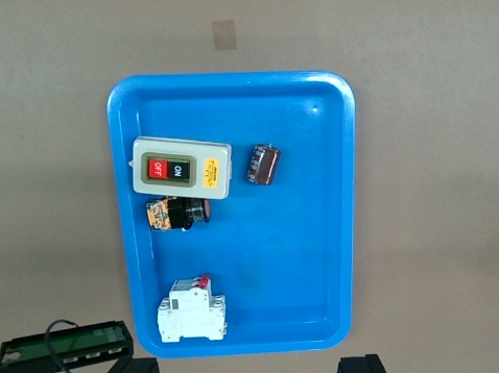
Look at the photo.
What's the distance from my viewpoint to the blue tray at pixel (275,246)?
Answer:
50.2 cm
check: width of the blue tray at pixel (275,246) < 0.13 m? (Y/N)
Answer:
N
